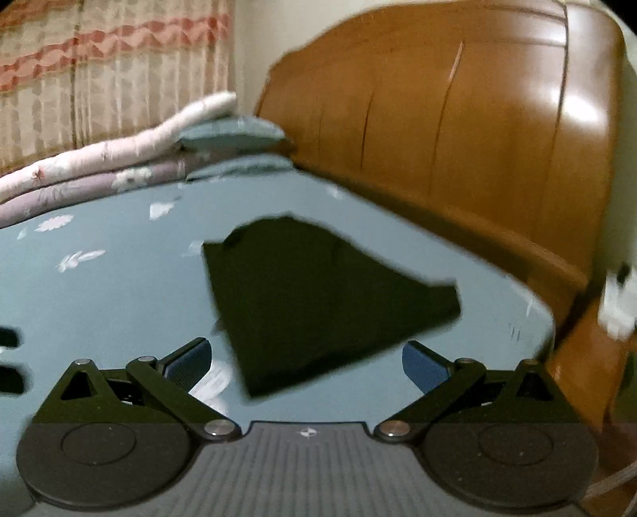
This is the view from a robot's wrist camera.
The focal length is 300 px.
Depth check: which is nearer the camera, the surface at (524,238) or the surface at (525,373)?

the surface at (525,373)

Let me know the depth of the surface at (167,75).

about 185.2 cm

How far is the surface at (167,75) from the surface at (266,105)?

about 129.7 cm

